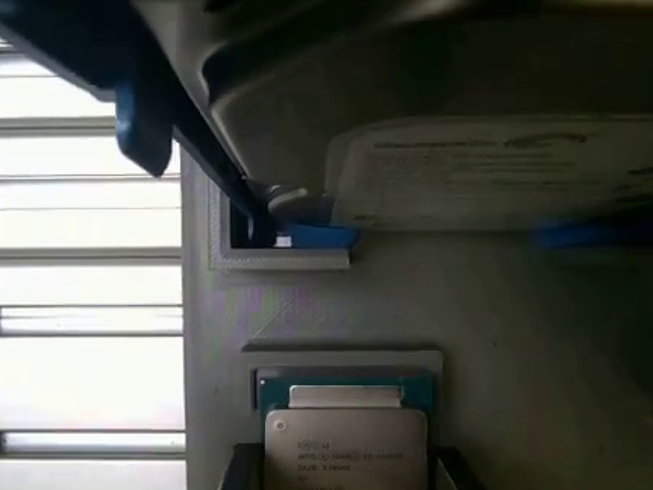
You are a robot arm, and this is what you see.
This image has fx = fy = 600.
**Question:** Is the cpu at (346, 478) set back farther from the camera than the point at (34, 449)?
**Answer:** No

**Question:** What distance is there between the cpu at (346, 478) and the point at (405, 337)?
**Answer:** 5.1 centimetres

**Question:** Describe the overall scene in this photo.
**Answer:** A processor with a silvery metal lid and a green edge is held between dark gripper fingers at the bottom, above a grey surface with a raised frame. A large, shadowed metallic object with a pale printed label and blue parts fills much of the top. Bright white horizontal bands run down the left side.

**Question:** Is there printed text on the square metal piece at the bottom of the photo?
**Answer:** Yes, there is.

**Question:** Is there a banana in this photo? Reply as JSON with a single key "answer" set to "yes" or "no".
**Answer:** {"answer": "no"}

